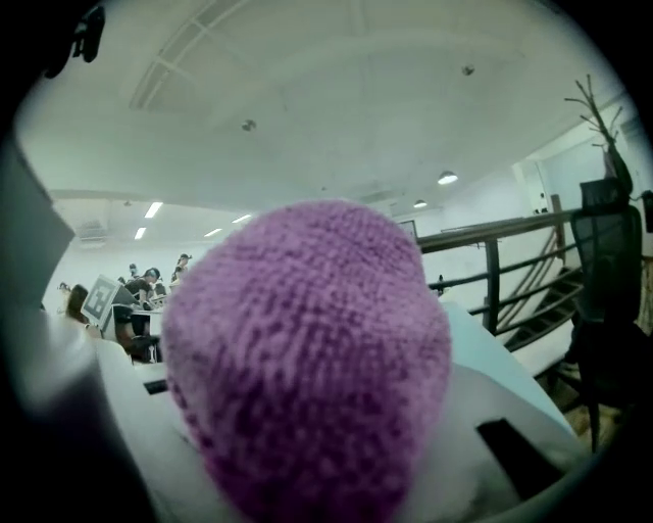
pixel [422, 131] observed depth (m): 2.497
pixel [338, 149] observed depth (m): 3.177
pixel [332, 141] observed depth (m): 2.930
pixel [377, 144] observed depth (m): 3.036
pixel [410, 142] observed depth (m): 2.877
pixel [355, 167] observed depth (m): 3.817
